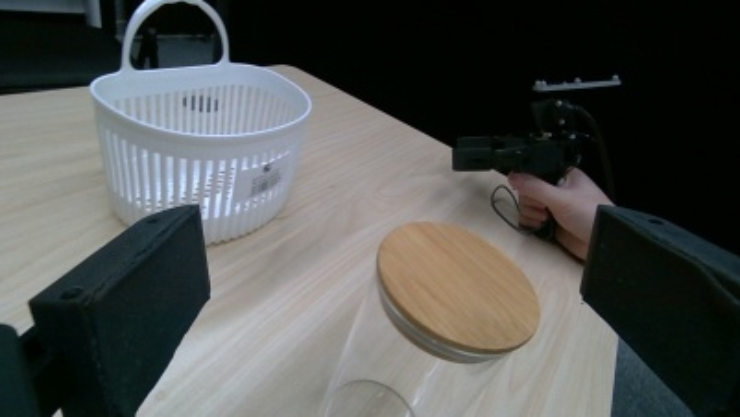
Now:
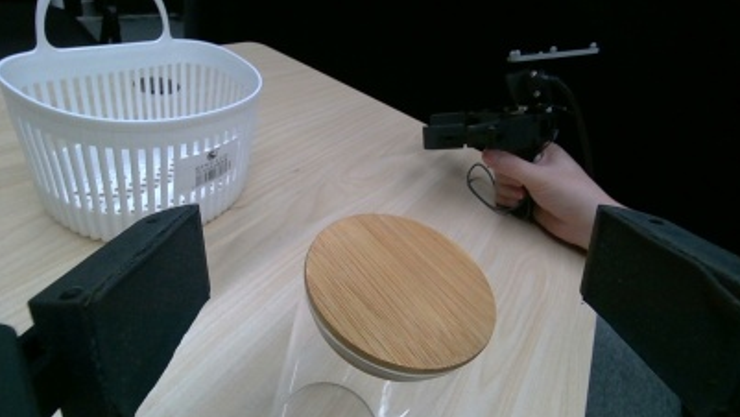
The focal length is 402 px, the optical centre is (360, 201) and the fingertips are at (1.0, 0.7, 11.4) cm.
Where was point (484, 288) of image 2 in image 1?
[528, 288]
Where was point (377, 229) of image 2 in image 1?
[433, 235]
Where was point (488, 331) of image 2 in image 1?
[534, 323]
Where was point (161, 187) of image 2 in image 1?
[222, 195]
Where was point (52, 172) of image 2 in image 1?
[129, 178]
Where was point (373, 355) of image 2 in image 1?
[441, 335]
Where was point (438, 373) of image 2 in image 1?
[494, 354]
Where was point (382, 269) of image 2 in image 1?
[441, 267]
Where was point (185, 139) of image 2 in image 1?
[247, 153]
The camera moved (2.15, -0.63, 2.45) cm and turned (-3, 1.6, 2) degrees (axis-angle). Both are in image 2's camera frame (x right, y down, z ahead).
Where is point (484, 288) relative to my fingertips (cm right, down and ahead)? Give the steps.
In image 1: (528, 288)
Lens distortion: small
Without the rotation = (528, 288) rotated by (3, -1.6, -2) degrees = (516, 260)
Disparity in x = 516 - 484 = 32 px
Pixels from centre = 516 - 360 = 156 px
Depth = (focal length * move right - pixels from centre * move ahead) / disparity = (402 * 2.15 - 156 * 2.45) / 32 = (864.3 - 382.2) / 32 = 482.1 / 32 = 15.1 cm
Right of the camera = (x - centre x) * depth / focal length = (484 - 360) * 15.1 / 402 = 4.7 cm
Down from the camera = (y - centre y) * depth / focal length = (288 - 201) * 15.1 / 402 = 3.3 cm
Offset = (right, down, depth) - fingertips = (4.7, 3.3, 15.1) - (1.0, 0.7, 11.4) = (3.7, 2.6, 3.7) cm
If I closed now, would that point be between the fingertips? no
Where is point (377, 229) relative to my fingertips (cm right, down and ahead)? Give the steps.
In image 1: (433, 235)
Lens distortion: small
Without the rotation = (433, 235) rotated by (3, -1.6, -2) degrees = (422, 211)
Disparity in x = 422 - 377 = 45 px
Pixels from centre = 422 - 360 = 62 px
Depth = (focal length * move right - pixels from centre * move ahead) / disparity = (402 * 2.15 - 62 * 2.45) / 45 = (864.3 - 151.9) / 45 = 712.4 / 45 = 15.8 cm
Right of the camera = (x - centre x) * depth / focal length = (377 - 360) * 15.8 / 402 = 0.7 cm
Down from the camera = (y - centre y) * depth / focal length = (229 - 201) * 15.8 / 402 = 1.1 cm
Offset = (right, down, depth) - fingertips = (0.7, 1.1, 15.8) - (1.0, 0.7, 11.4) = (-0.3, 0.4, 4.4) cm
If I closed now, would that point be between the fingertips? no
